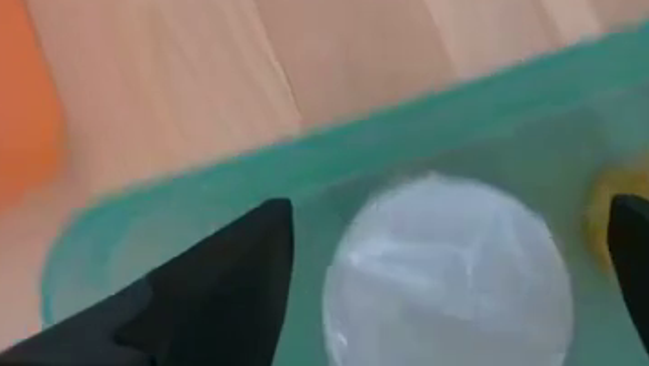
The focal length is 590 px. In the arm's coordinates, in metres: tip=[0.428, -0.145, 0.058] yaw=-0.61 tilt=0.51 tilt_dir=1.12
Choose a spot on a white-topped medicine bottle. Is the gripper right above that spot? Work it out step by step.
White-topped medicine bottle: pixel (448, 310)
Spot straight below the gripper: (460, 230)
Offset right in the image: about -0.002 m
Offset up in the image: about -0.013 m
Image right, in the arm's axes = (cos(yaw), sin(yaw)) = (cos(-0.61), sin(-0.61)) = (0.820, -0.573)
Image up, in the arm's axes = (-sin(yaw), cos(yaw)) = (0.573, 0.820)
Move = offset right * image right + offset up * image up = -0.002 * (0.820, -0.573) + (-0.013) * (0.573, 0.820) = (-0.009, -0.010) m
Target = tip + move = (0.428, -0.145) + (-0.009, -0.010) = (0.419, -0.155) m
Distance to move = sqrt((-0.009)^2 + (-0.010)^2) = 0.013 m
Lined up (within 0.02 m)? 0.013 < 0.02, so yes
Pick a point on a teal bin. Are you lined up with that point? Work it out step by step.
Teal bin: pixel (368, 132)
Spot straight below the gripper: (460, 230)
Offset right in the image: about -0.026 m
Offset up in the image: about 0.026 m
Image right, in the arm's axes = (cos(yaw), sin(yaw)) = (cos(-0.61), sin(-0.61)) = (0.820, -0.573)
Image up, in the arm's axes = (-sin(yaw), cos(yaw)) = (0.573, 0.820)
Move = offset right * image right + offset up * image up = -0.026 * (0.820, -0.573) + 0.026 * (0.573, 0.820) = (-0.006, 0.036) m
Target = tip + move = (0.428, -0.145) + (-0.006, 0.036) = (0.422, -0.109) m
Distance to move = sqrt((-0.006)^2 + 0.036^2) = 0.036 m
Lined up (within 0.02 m)? 0.036 >= 0.02, so no
